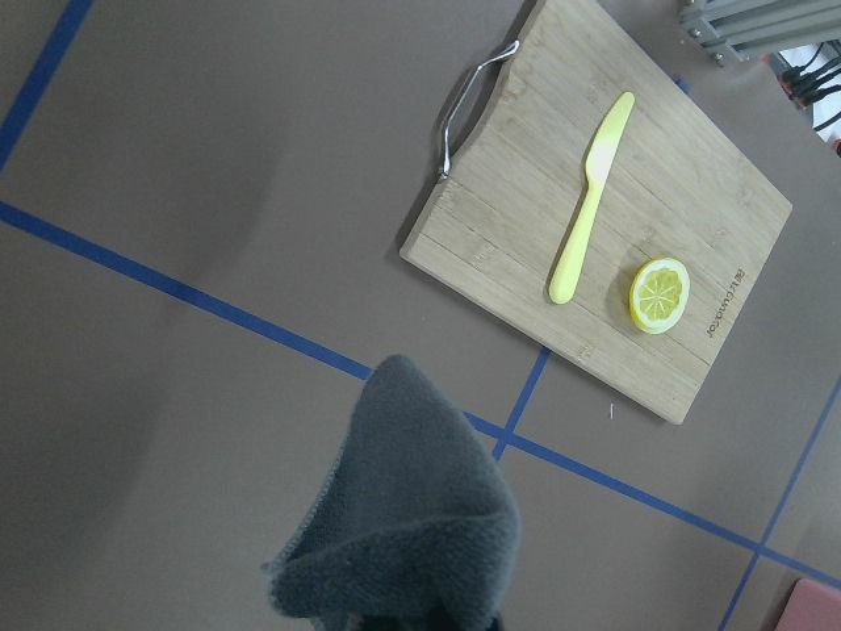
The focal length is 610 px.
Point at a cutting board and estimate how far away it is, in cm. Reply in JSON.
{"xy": [685, 197], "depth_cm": 52.7}
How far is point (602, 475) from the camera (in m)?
0.56
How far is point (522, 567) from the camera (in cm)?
54.5
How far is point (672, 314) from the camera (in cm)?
51.8
